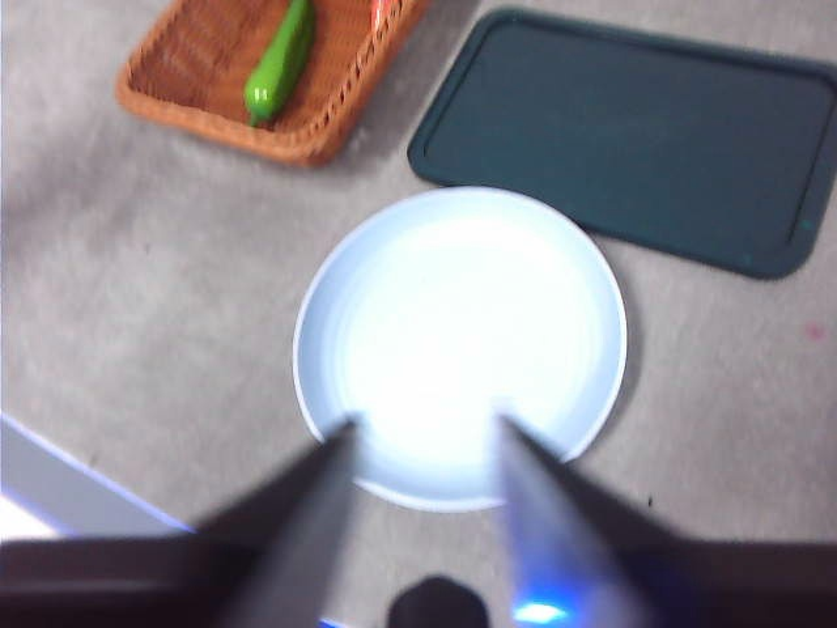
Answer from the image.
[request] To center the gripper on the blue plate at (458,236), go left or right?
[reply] Right.
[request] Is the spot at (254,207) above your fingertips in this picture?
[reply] Yes.
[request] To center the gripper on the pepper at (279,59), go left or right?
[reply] Left.
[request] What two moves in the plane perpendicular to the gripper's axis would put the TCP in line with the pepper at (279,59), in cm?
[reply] Left by 11.0 centimeters, up by 8.8 centimeters.
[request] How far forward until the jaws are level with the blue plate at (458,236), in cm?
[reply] Around 27.7 centimeters.
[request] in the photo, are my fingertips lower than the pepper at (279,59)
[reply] Yes.
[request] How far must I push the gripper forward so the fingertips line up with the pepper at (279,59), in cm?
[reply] Around 36.5 centimeters.
